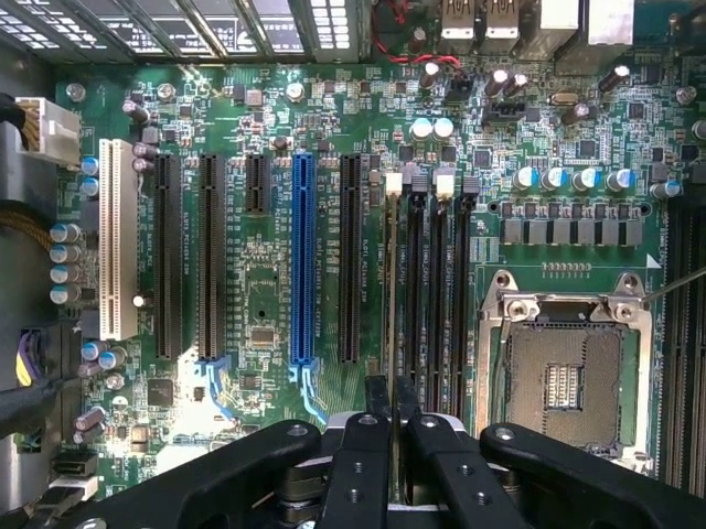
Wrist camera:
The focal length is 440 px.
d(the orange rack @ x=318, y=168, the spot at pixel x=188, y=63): not in view
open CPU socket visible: yes
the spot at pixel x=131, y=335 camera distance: 189 mm
